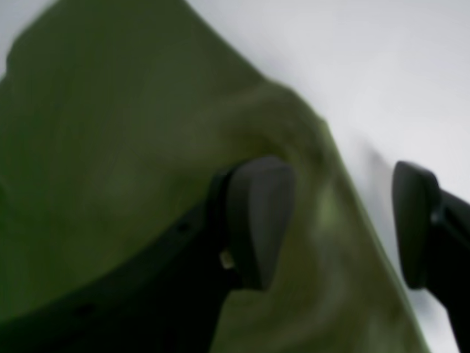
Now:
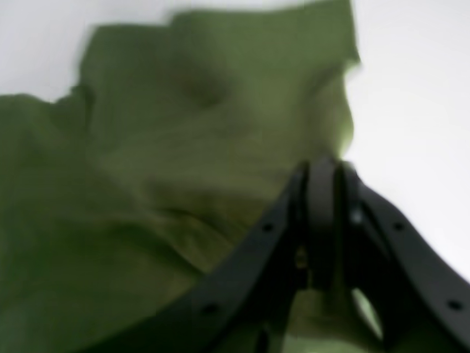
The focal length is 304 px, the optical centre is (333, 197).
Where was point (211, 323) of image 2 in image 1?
on the gripper
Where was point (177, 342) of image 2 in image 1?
on the gripper
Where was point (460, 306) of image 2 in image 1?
on the gripper
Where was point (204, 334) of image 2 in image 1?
on the gripper
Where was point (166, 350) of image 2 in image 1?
on the gripper
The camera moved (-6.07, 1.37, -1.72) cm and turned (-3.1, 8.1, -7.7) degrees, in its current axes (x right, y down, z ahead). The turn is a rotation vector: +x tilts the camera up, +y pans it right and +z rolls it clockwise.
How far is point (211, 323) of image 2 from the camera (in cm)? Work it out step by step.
Same point in image 1: it moves with the camera, so can't triangulate
Estimated depth ≈ 5.5 cm
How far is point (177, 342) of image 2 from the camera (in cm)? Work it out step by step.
Same point in image 1: it moves with the camera, so can't triangulate
Estimated depth ≈ 5.0 cm
